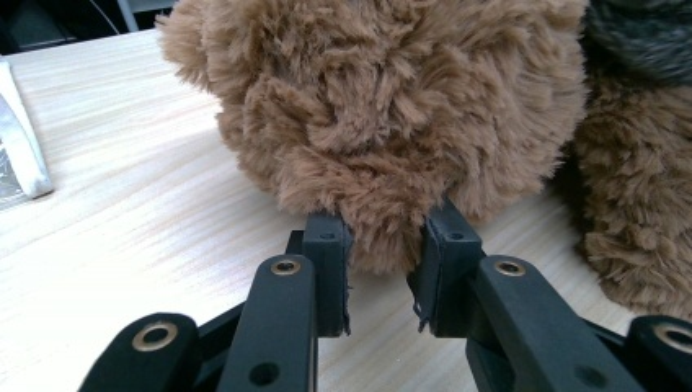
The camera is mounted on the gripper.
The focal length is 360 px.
range to the point at x=490, y=355	70 mm
range to the point at x=645, y=175	117 mm
range to the point at x=443, y=159	87 mm
range to the point at x=190, y=102	247 mm
range to the point at x=198, y=253	152 mm
range to the point at x=314, y=304	64 mm
the point at x=443, y=159 / the point at x=198, y=253 distance	114 mm
depth of the point at x=242, y=285	141 mm
